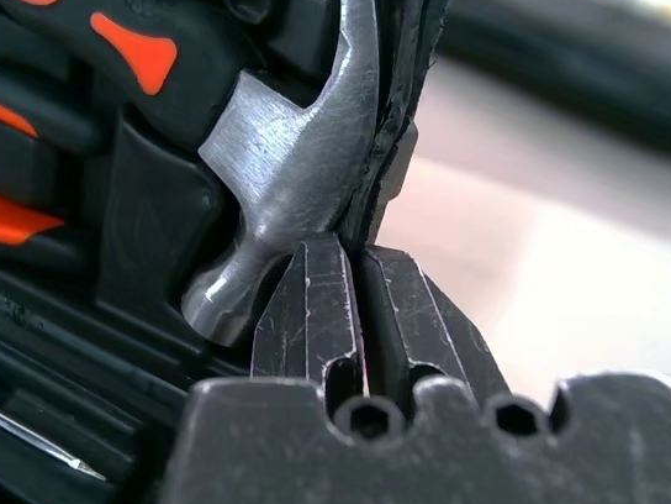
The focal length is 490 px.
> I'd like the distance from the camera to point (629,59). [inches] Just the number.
9.8
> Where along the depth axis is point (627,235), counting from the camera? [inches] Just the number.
9.0
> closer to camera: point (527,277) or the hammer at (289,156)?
hammer at (289,156)
